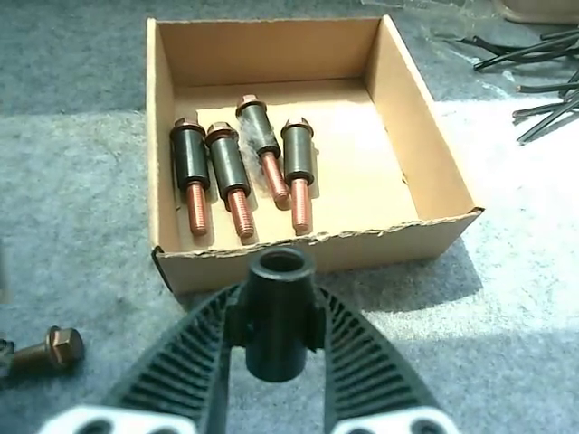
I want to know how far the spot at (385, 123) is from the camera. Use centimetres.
28.1 centimetres.
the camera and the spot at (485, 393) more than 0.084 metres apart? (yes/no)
Yes.
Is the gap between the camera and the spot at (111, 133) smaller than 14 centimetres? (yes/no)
No.
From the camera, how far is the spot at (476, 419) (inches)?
7.6 inches.
